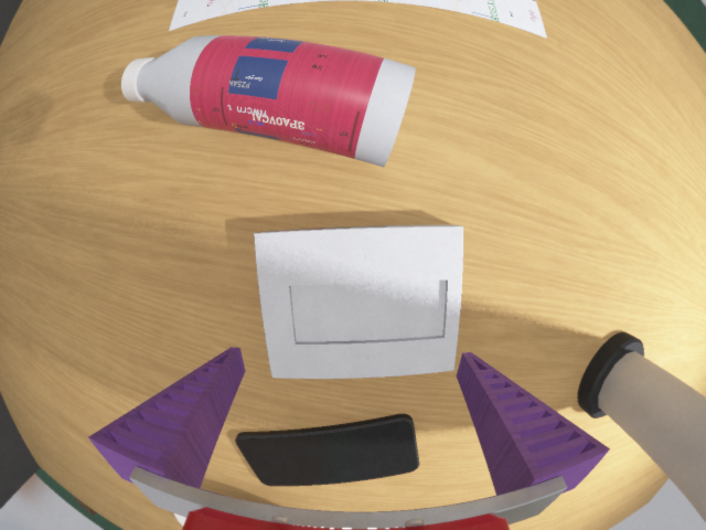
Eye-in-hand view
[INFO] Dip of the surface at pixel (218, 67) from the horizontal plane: 7°
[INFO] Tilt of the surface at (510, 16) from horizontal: 0°
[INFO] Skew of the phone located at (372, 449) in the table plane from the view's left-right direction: 12°
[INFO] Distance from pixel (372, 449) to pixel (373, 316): 5 in
